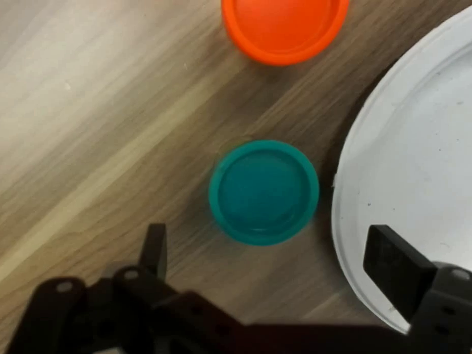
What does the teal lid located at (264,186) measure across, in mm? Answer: 50 mm.
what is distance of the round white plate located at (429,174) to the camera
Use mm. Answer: 226 mm.
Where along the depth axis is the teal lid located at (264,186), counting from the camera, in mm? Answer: 173 mm.
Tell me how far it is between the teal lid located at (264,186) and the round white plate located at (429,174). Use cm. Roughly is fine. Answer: 12 cm.
